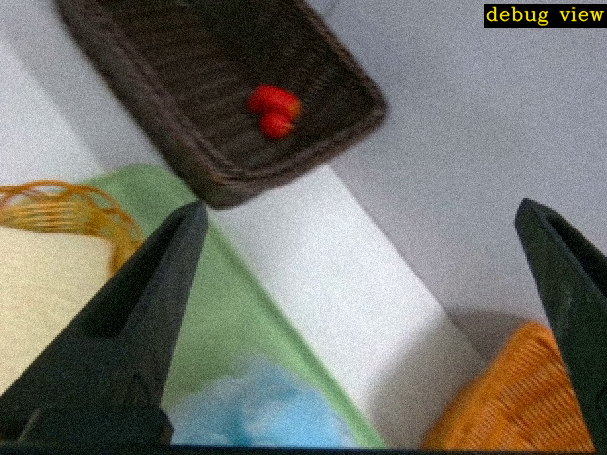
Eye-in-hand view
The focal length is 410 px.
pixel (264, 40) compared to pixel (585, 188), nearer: pixel (585, 188)
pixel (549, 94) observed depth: 28.2 centimetres
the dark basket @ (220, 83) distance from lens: 41.6 centimetres
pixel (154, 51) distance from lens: 39.6 centimetres
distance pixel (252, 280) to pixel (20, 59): 26.1 centimetres
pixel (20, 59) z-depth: 34.4 centimetres
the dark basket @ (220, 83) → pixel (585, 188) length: 33.7 centimetres
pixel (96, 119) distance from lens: 35.0 centimetres
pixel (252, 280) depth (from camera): 33.6 centimetres
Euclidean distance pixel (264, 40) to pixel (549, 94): 26.5 centimetres
